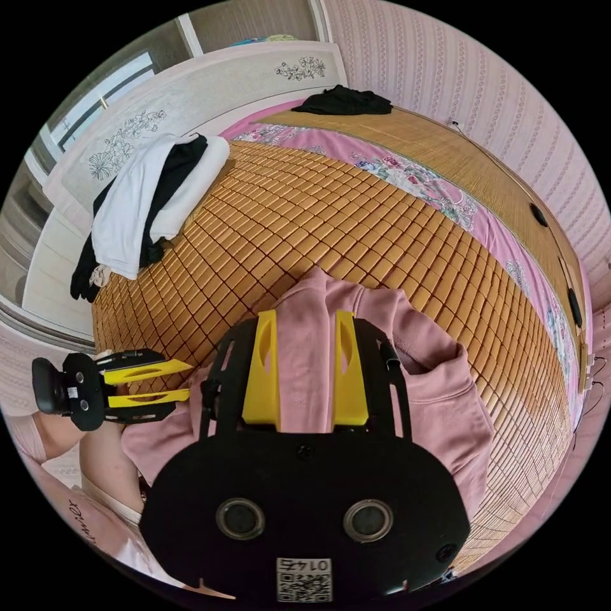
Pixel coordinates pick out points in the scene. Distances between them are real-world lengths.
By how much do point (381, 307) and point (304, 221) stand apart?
0.216 m

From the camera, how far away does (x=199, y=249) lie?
1.061 feet

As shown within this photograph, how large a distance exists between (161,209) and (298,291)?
0.351m

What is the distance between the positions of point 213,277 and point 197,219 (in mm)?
201

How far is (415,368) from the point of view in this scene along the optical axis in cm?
20.9

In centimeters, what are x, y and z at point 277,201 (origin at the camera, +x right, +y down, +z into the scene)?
(-6.4, -23.8, 34.0)

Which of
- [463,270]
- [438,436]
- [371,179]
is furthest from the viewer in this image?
[371,179]

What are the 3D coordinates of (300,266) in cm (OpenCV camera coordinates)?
(-1.0, -7.4, 28.4)

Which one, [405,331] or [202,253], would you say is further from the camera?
[202,253]

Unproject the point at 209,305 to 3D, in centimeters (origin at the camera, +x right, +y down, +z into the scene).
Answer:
(-16.8, -1.1, 28.3)

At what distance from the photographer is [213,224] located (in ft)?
1.123

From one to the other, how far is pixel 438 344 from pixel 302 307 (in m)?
0.193

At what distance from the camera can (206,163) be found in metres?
0.294

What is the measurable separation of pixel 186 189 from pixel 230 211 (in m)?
0.122

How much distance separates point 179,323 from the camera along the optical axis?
0.279m

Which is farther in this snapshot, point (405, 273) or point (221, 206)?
point (221, 206)

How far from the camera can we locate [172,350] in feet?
0.871

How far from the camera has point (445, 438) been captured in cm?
16.5

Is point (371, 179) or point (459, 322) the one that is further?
point (371, 179)

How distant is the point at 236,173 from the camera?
40.9cm

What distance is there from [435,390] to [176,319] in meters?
0.436

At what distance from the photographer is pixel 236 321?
0.879 ft

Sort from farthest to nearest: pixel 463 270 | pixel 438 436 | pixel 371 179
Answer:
1. pixel 371 179
2. pixel 463 270
3. pixel 438 436
